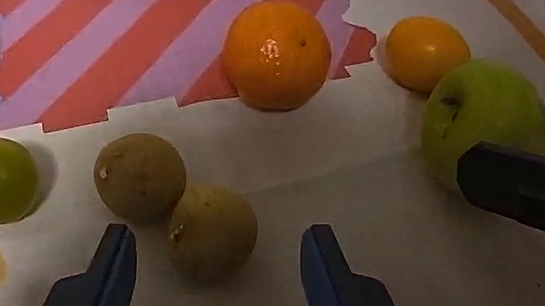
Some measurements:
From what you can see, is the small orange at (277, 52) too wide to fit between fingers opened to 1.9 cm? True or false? True.
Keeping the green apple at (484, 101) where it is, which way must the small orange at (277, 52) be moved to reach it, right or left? Right.
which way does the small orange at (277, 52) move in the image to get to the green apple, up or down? Down.
